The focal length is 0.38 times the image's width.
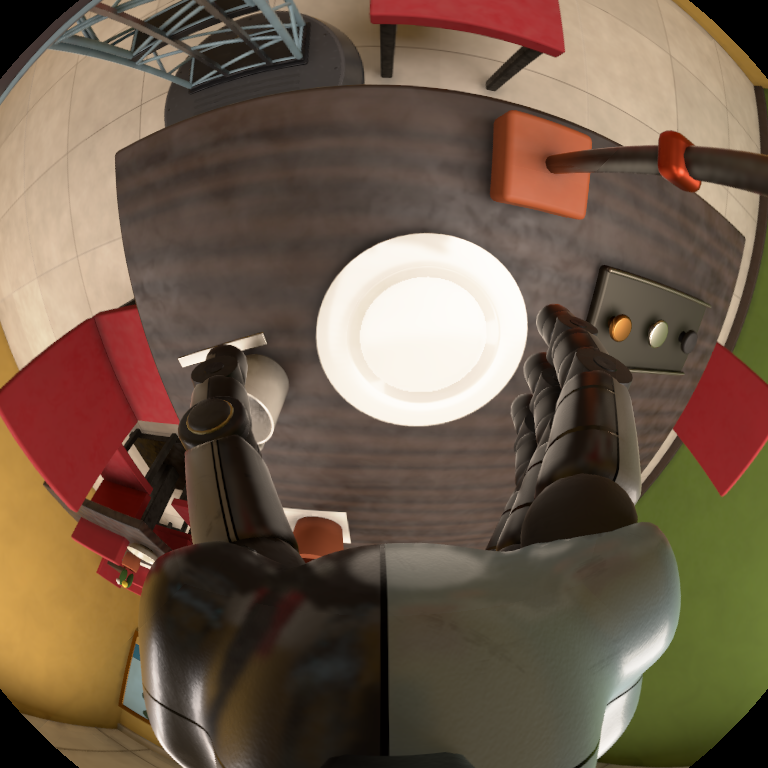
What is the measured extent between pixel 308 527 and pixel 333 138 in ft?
2.170

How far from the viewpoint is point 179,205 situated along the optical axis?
0.250 metres

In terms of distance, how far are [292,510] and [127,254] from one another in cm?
57.3

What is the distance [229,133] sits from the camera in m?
0.209

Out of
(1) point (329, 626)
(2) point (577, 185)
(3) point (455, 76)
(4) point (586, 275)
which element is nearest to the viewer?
(1) point (329, 626)

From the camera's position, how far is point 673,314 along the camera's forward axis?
0.302 metres

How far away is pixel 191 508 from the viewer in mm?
68

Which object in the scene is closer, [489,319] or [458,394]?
[489,319]

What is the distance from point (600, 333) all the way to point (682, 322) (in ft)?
0.678

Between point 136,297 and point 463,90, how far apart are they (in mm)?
1122

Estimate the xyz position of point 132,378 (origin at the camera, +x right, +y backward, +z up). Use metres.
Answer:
(-0.851, -0.746, 0.019)

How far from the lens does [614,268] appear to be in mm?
281

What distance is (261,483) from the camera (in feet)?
0.263

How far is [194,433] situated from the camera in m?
0.088

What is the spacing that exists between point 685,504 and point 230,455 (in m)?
3.077

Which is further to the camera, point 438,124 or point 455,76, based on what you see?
point 455,76

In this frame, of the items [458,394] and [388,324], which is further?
[458,394]

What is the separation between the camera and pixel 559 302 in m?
0.327

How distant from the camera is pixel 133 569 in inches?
40.22

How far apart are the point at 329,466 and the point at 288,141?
1.583 ft

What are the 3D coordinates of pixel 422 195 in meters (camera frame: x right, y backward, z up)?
(0.040, -0.264, 0.197)

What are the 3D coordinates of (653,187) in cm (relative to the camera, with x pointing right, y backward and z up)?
(36.8, -21.6, 26.9)

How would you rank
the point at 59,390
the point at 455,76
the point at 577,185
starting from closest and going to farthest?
the point at 577,185 → the point at 59,390 → the point at 455,76
